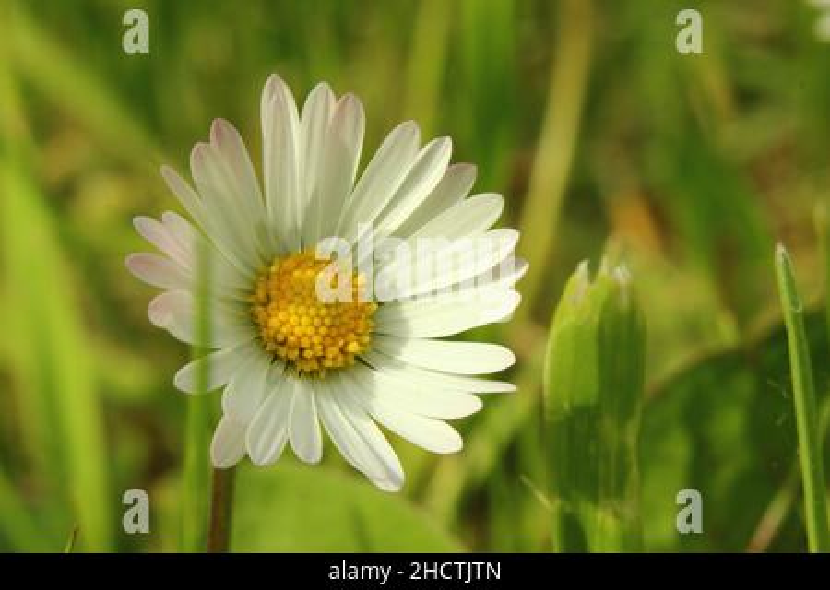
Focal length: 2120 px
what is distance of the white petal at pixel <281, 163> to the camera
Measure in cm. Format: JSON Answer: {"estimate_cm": 12.2}
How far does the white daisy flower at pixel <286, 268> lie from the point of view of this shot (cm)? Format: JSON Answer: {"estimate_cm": 12.5}
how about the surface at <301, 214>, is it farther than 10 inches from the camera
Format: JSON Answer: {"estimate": false}
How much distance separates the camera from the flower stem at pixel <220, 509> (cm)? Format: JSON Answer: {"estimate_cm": 12.5}
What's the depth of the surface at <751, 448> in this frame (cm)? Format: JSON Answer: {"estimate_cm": 14.6}
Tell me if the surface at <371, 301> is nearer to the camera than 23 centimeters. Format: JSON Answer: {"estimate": true}
